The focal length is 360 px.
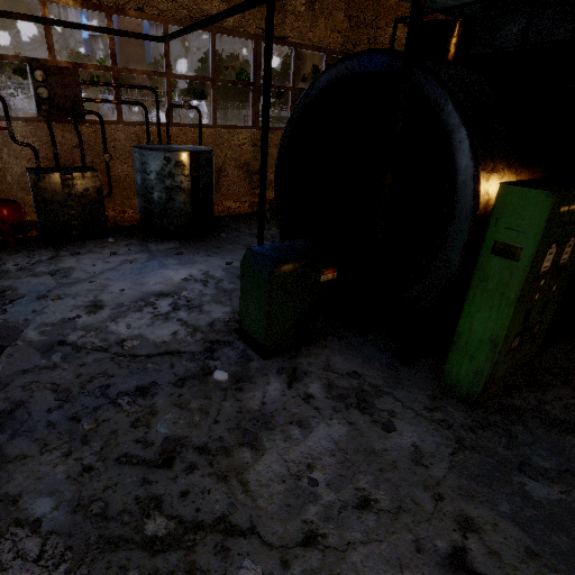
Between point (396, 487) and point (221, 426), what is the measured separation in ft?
5.66

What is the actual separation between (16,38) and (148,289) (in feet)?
334

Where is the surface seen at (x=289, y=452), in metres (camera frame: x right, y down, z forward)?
(0.00, 1.57, 3.50)

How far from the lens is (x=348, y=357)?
196 inches

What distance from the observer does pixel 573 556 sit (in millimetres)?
2905

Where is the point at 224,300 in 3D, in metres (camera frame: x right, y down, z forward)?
(-1.12, 0.22, 6.19)

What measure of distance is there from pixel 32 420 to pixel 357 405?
11.3 ft

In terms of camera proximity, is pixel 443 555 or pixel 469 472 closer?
pixel 443 555

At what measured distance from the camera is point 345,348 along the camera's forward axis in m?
5.16

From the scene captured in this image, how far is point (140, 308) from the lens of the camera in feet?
18.8

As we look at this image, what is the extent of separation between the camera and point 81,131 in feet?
27.3

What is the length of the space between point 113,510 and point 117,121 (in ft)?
29.2

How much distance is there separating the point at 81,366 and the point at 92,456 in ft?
4.76

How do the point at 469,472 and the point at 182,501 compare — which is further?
the point at 469,472

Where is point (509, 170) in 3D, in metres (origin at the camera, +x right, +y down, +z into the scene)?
(2.38, -1.27, 4.00)

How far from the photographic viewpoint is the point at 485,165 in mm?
3714

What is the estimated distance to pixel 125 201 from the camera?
31.3ft

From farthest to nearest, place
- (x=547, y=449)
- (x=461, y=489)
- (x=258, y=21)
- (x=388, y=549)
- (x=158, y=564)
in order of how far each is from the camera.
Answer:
1. (x=258, y=21)
2. (x=547, y=449)
3. (x=461, y=489)
4. (x=388, y=549)
5. (x=158, y=564)

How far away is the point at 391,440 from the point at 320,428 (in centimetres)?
71

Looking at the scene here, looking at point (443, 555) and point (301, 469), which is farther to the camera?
point (301, 469)

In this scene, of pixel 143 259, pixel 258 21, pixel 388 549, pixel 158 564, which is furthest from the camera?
pixel 258 21

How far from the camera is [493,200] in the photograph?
3.88 metres

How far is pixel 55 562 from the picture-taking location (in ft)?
8.11
